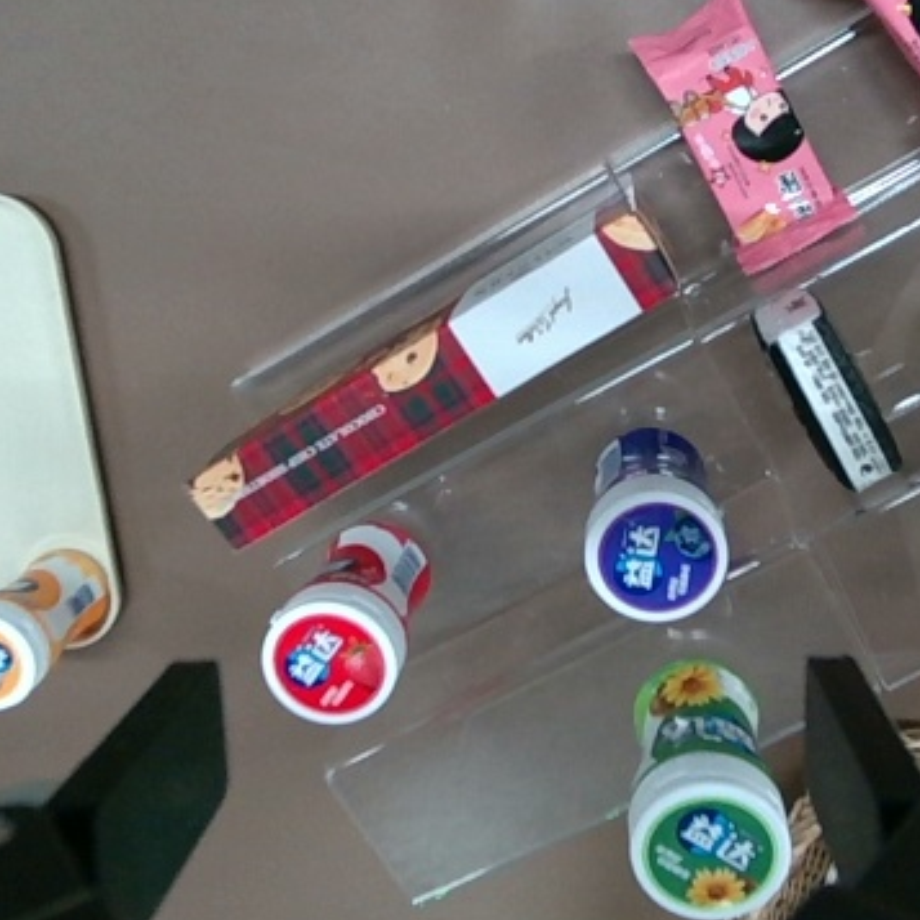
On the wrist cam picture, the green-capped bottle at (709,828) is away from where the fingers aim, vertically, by 13.8 cm down.
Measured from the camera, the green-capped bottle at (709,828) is 33.3 cm away.
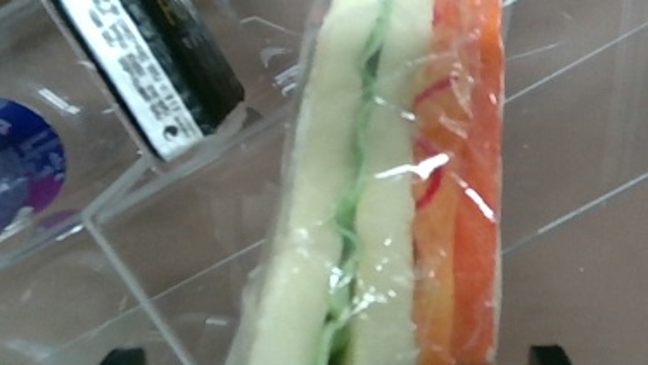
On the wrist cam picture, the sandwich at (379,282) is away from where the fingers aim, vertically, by 2.3 cm up.
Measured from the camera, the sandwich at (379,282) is 13.7 cm away.
